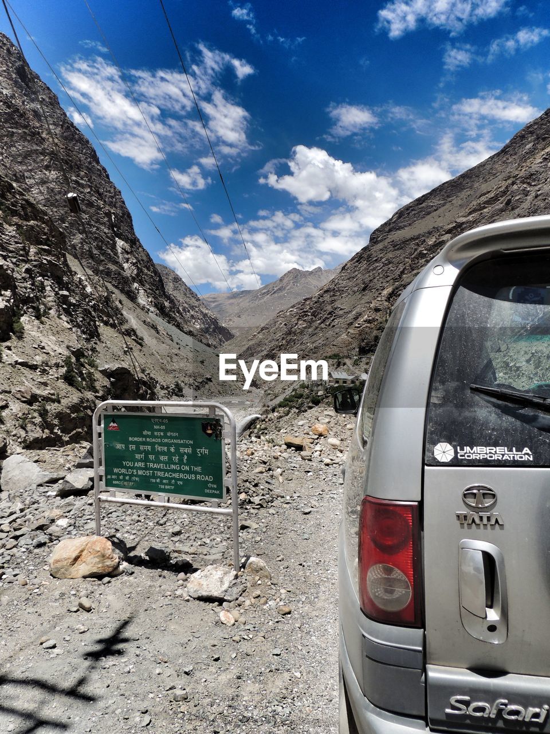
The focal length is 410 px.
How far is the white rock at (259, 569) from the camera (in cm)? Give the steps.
Endpoints: (244, 568), (271, 576)
Real span ≈ 27.1 cm
Apparent span = √((271 - 244)² + (576 - 568)²) = 28 px
Distance from the camera = focal length × real span / apparent span = 410 × 27.1 / 28 = 396.8 cm
